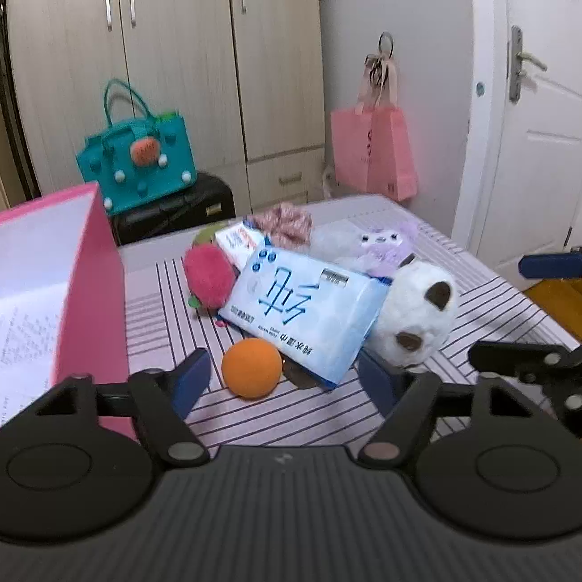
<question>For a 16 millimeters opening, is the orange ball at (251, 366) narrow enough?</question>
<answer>no</answer>
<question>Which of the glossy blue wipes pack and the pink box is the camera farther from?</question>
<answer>the pink box</answer>
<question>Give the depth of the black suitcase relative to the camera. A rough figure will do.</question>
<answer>871 millimeters</answer>
